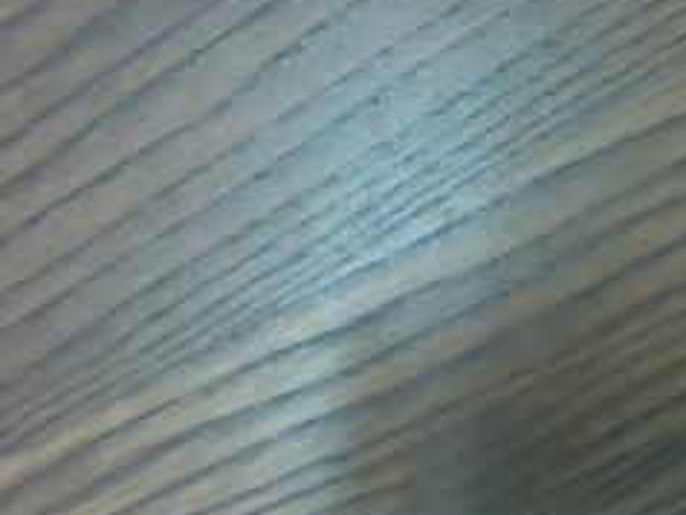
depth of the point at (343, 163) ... 8.7 in.
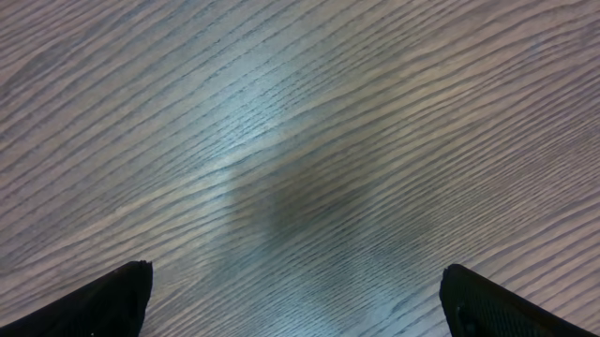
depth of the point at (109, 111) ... 8.3 in.
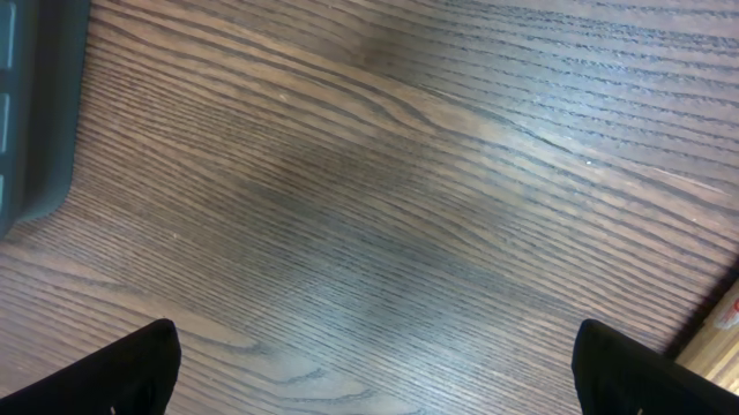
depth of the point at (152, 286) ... 8.7 in.
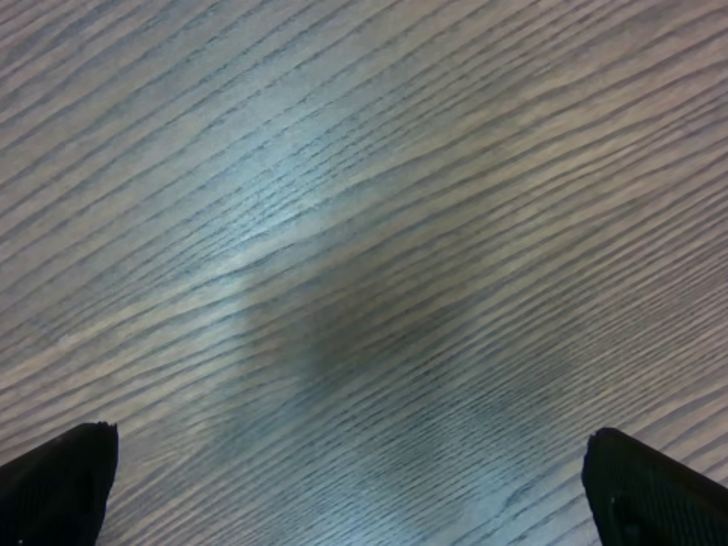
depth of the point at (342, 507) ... 9.0 in.
